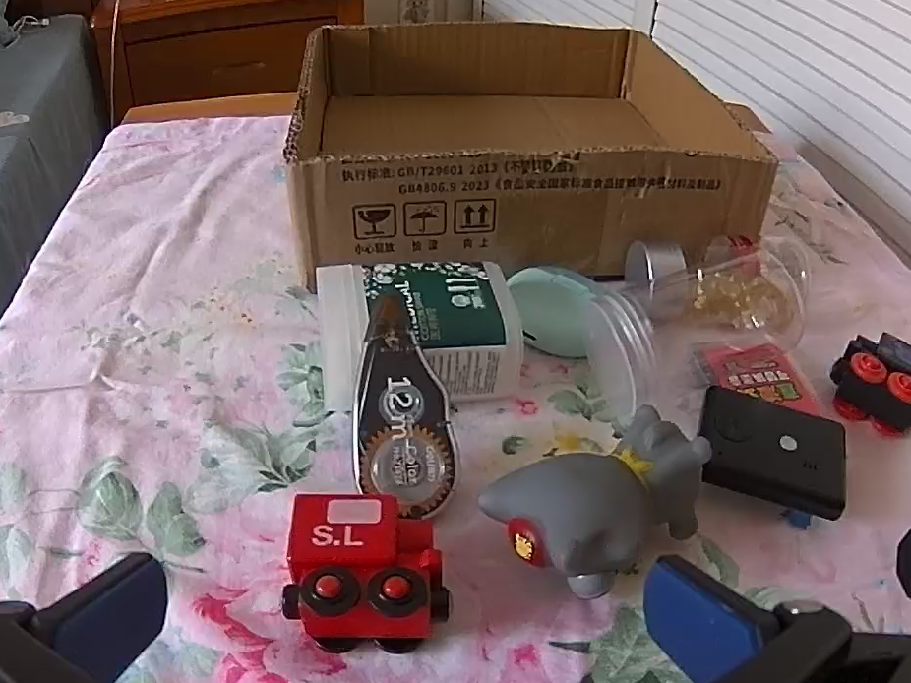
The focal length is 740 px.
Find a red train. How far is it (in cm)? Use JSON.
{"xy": [363, 568], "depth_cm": 22.6}
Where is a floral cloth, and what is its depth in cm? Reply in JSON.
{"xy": [145, 395], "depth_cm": 32.3}
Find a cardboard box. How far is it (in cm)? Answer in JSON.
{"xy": [543, 172], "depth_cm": 33.3}
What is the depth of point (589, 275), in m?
0.377
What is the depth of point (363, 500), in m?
0.248
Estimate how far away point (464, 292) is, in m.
0.309
